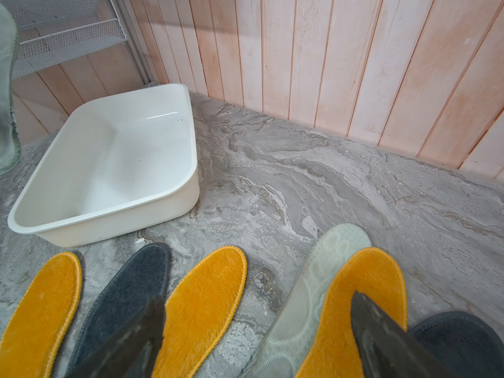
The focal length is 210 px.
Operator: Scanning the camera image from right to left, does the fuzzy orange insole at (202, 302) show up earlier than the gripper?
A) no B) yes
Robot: A) no
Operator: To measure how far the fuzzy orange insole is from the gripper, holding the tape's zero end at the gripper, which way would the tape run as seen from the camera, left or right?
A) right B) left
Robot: B) left
